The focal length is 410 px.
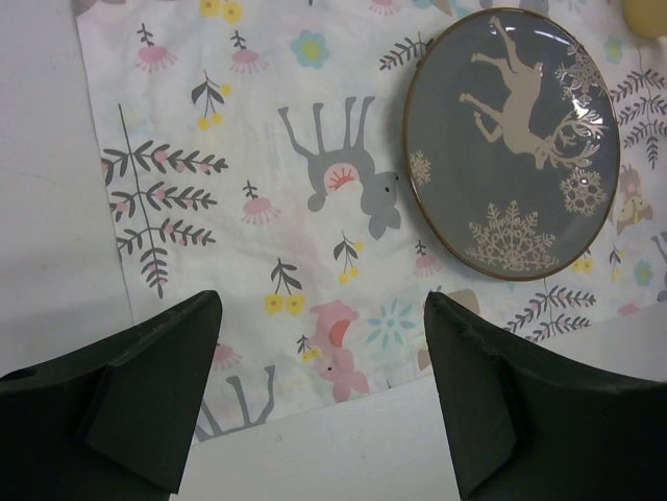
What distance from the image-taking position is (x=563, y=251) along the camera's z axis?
1.108ft

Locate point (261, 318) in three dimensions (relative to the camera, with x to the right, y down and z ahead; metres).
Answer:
(-0.050, 0.042, 0.273)

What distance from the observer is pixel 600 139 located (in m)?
0.350

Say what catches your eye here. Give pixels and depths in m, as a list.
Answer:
- plate (511,141): 0.330 m

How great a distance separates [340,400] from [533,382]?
0.243 meters

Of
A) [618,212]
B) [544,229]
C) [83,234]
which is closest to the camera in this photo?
[83,234]

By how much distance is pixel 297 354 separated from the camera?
282mm

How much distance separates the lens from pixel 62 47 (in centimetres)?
23.3

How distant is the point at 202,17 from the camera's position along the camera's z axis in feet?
0.841

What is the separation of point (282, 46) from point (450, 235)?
17.7 centimetres

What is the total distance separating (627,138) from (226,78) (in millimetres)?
366

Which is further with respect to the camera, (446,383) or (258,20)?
(258,20)

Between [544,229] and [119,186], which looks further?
[544,229]

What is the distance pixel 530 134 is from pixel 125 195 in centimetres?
31.0

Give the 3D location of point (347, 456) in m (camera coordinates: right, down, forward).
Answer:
(0.008, 0.148, 0.298)

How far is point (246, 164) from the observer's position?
26.5 cm

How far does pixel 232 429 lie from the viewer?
0.271 m

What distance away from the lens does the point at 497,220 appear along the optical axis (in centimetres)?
32.4
